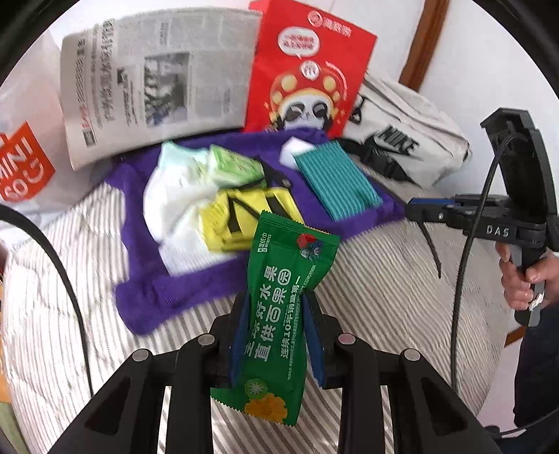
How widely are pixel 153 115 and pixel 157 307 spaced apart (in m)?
0.243

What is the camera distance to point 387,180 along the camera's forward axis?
0.421m

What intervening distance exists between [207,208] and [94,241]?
15.0 centimetres

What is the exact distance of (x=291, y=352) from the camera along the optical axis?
0.102 metres

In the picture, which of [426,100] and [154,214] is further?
[426,100]

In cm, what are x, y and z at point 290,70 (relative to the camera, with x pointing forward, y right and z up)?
(28.8, 1.8, 25.3)

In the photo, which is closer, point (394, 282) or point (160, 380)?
point (160, 380)

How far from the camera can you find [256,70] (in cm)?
26.8

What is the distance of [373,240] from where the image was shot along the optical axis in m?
0.283

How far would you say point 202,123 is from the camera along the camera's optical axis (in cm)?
28.5

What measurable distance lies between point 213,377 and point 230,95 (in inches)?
13.17

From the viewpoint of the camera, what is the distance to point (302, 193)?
306 mm

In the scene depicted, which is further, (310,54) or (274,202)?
(310,54)

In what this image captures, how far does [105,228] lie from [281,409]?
263 millimetres

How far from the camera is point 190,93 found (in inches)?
9.62

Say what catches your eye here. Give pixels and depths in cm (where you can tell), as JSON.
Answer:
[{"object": "strap", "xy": [431, 248]}, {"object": "red panda bag", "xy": [307, 72], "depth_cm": 30.2}, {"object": "white shopping bag", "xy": [18, 169]}, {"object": "yellow pouch", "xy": [243, 215], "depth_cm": 22.2}, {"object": "white Nike bag", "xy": [404, 140], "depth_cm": 39.4}, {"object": "pale green pack", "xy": [232, 165], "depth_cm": 23.6}]

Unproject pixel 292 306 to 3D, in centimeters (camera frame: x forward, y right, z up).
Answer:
(11.5, 0.7, -4.3)

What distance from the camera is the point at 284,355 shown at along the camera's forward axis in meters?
0.101
